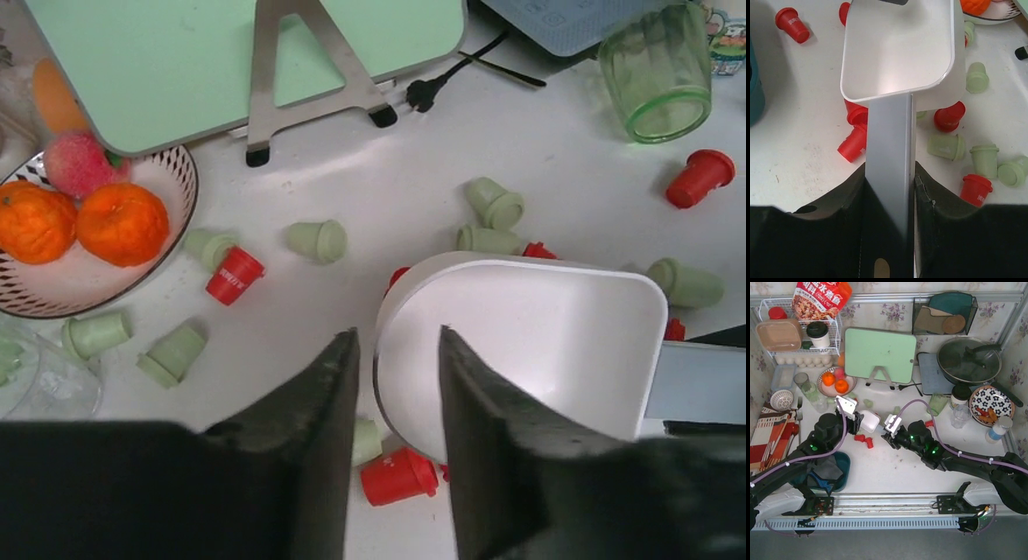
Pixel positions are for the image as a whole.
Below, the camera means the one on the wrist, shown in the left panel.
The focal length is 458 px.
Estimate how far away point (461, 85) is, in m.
0.471
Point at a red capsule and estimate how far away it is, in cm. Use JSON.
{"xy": [400, 476], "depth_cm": 27.4}
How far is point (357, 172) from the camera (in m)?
0.430
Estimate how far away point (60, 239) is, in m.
0.389
